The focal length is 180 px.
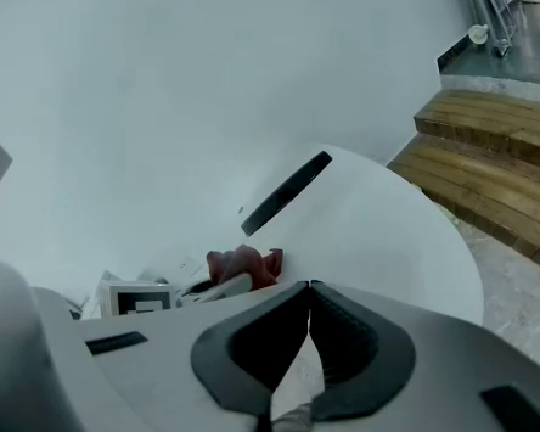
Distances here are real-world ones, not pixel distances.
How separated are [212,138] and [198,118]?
0.074 metres

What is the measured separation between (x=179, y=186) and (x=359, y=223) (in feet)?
1.886

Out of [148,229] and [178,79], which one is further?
[148,229]

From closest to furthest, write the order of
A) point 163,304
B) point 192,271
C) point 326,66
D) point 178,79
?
point 163,304
point 178,79
point 326,66
point 192,271

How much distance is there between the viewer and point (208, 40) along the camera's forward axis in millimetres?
405

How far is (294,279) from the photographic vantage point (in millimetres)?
350

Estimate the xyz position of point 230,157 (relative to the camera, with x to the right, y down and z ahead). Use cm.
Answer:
(-13.8, -19.3, 60.8)

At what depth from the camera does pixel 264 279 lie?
0.301 m

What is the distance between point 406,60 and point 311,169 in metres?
0.793

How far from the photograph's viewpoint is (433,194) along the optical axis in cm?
54.9

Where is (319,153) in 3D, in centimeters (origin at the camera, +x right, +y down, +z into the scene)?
(12.7, -16.4, 45.4)

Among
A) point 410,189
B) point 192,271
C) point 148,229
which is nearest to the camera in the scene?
point 410,189

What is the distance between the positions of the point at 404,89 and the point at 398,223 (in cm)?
80.4

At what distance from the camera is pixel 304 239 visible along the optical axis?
381 mm

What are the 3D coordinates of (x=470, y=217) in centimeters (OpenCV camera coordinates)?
(71.7, 3.3, 43.0)

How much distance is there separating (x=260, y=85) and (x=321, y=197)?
0.418 m

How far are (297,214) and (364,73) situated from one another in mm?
649

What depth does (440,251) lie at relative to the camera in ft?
0.669

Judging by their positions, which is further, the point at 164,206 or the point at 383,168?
the point at 164,206

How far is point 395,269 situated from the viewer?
0.243 m

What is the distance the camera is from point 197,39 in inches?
15.60

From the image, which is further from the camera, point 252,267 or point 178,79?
point 178,79

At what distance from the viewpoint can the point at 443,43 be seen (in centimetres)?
46.2
